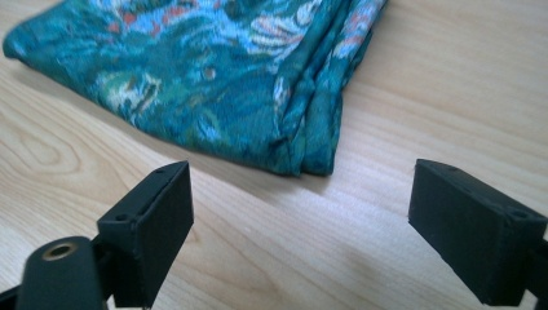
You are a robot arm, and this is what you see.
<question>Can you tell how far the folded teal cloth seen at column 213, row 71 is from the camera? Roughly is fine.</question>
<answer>17 centimeters</answer>
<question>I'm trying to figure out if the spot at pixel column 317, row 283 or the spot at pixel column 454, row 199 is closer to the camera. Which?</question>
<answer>the spot at pixel column 454, row 199</answer>
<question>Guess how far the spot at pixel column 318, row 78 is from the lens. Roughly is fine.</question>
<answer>15 centimeters</answer>
